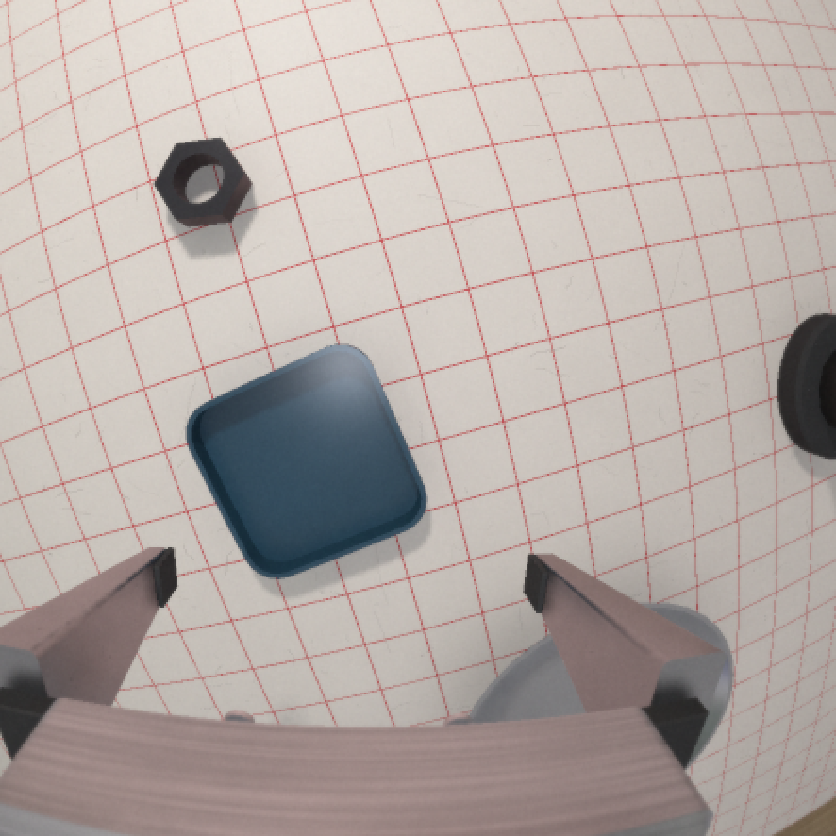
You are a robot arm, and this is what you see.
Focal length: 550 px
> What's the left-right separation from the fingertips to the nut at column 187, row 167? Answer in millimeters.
left 79 mm
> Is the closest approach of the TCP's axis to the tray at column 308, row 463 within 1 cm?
no
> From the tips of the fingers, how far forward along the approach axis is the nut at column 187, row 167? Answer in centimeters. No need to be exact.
11 cm
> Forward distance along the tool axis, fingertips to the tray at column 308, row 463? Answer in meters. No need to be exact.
0.12 m
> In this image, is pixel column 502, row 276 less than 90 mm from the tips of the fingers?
no
